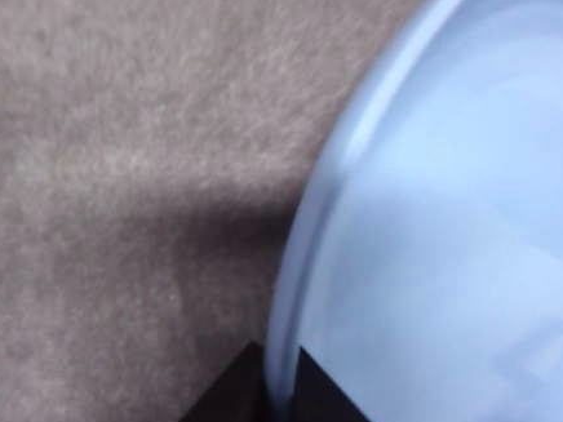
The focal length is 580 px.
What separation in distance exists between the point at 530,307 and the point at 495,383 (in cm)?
2.5

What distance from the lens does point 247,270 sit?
0.151 meters

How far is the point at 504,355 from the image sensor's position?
0.570 feet

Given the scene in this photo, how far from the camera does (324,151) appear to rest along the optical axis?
0.379ft

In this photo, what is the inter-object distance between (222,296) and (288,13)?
0.243 ft

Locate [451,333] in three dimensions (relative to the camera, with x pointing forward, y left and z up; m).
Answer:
(0.162, -0.047, -0.034)

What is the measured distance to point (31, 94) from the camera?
127 mm

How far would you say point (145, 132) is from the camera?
0.137 meters

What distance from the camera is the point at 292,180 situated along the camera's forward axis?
0.505 ft

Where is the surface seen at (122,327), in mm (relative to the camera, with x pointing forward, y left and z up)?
(139, 38, -28)

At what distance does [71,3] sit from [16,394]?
0.290 ft

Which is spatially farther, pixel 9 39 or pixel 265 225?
pixel 265 225

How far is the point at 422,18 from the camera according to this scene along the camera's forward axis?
4.53 inches

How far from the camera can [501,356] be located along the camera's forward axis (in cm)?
17.3

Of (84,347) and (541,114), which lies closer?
(84,347)

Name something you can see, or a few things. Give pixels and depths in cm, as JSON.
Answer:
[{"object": "light blue plate", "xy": [493, 238], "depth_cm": 16.4}]

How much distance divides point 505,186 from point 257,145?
7.0cm
